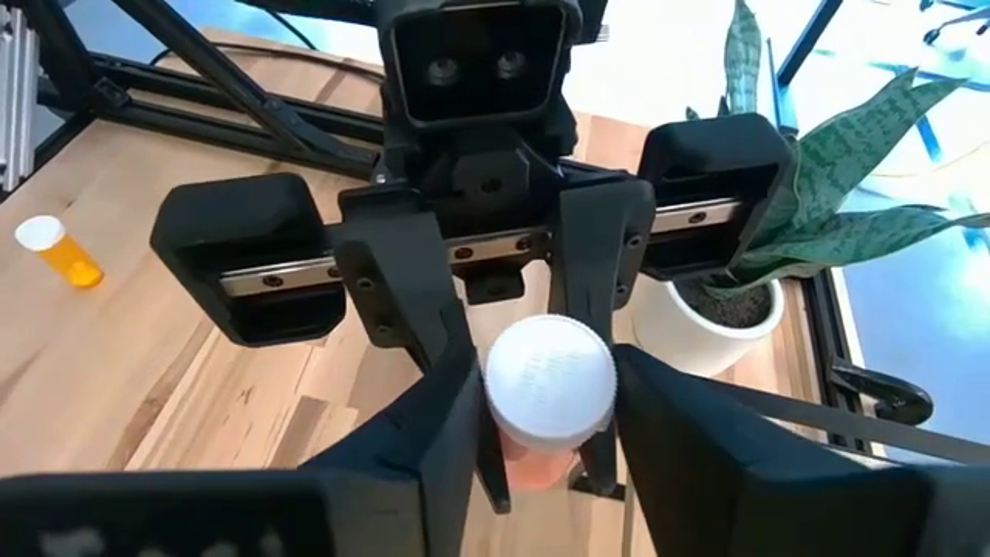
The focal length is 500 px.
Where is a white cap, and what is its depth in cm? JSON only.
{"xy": [551, 379], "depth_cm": 9.6}
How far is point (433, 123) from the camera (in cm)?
14.7
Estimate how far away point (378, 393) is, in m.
0.375
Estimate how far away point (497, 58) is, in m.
0.134
